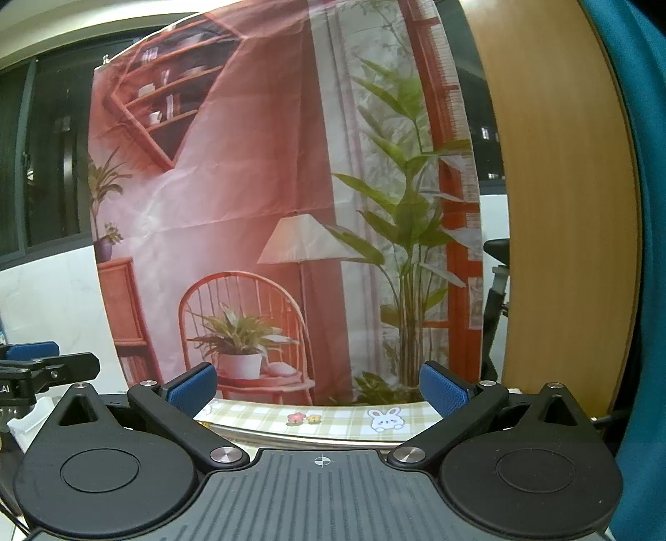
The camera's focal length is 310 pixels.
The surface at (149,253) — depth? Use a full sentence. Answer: The camera sees the surface at (149,253) at a depth of 90.6 centimeters.
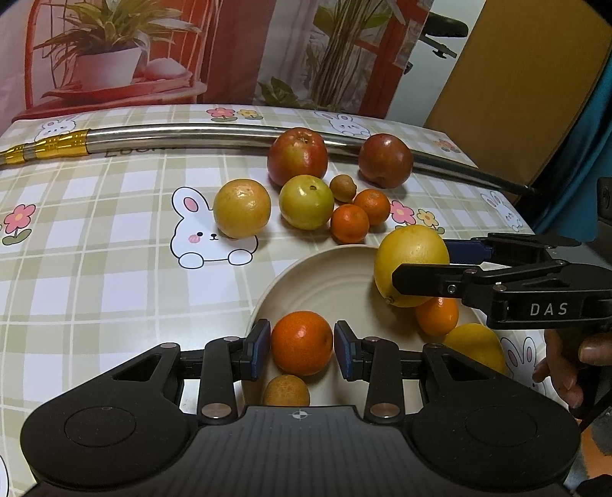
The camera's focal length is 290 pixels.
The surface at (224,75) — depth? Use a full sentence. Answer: The camera sees the surface at (224,75) at a depth of 49.7 centimeters.
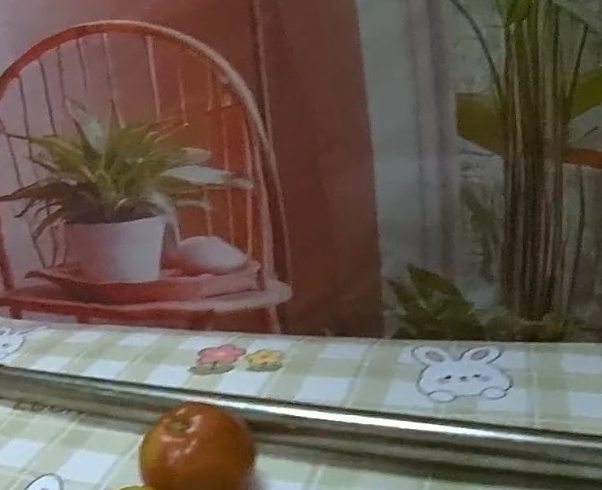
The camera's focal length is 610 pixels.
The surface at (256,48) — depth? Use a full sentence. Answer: The camera sees the surface at (256,48) at a depth of 67.4 centimeters.
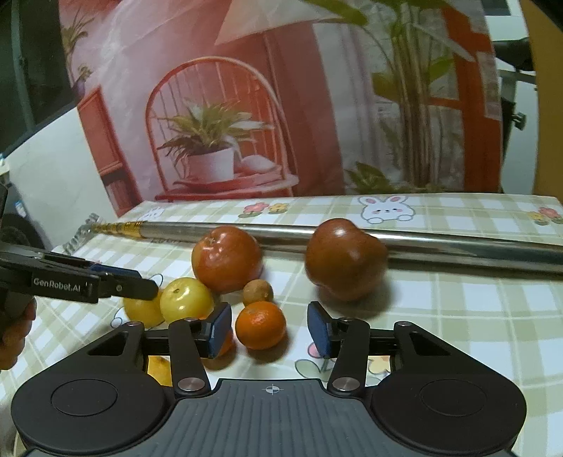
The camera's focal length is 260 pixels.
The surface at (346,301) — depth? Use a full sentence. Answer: The camera sees the surface at (346,301) at a depth of 21.6 centimeters.
